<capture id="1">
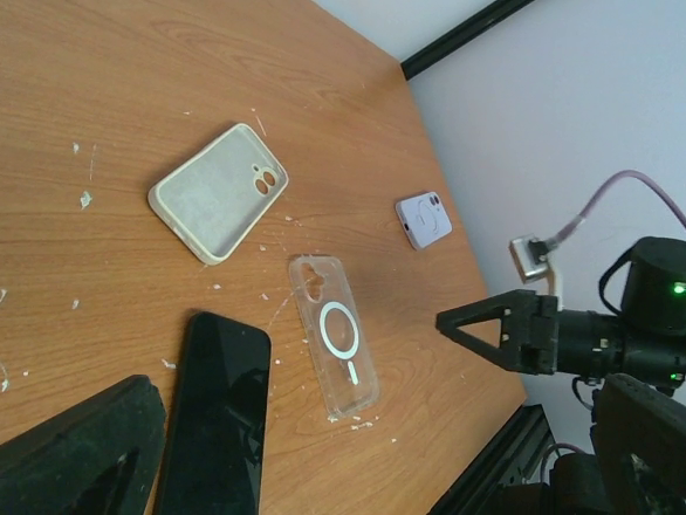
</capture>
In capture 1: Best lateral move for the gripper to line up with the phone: left.
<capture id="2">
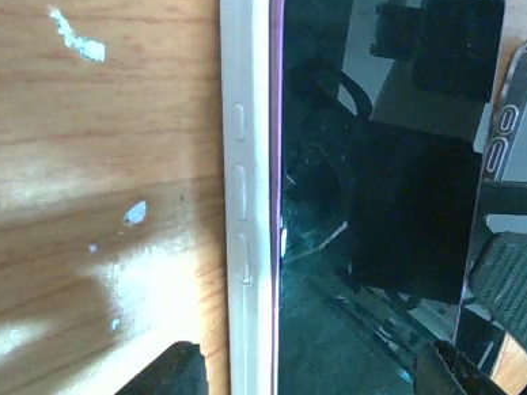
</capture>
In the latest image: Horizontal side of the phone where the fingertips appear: left
